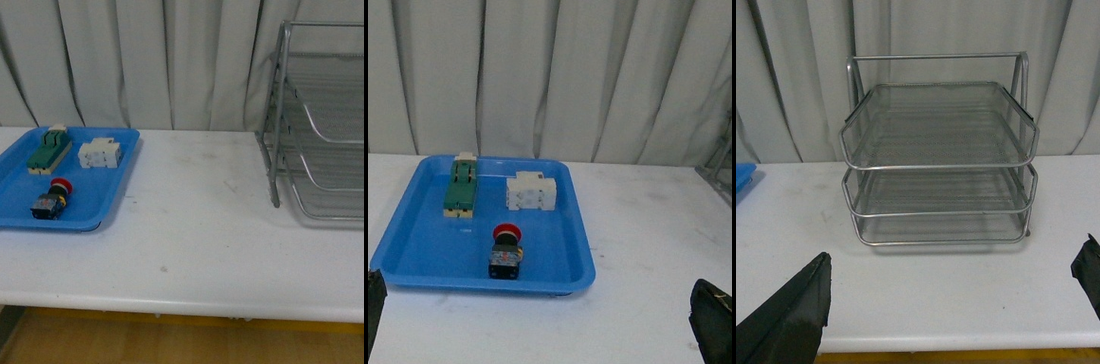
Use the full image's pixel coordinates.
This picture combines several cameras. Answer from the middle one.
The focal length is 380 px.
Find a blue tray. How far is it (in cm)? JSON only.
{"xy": [423, 252], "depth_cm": 50.9}
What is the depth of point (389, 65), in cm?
64.0
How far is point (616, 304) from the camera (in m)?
0.442
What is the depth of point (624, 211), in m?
0.611
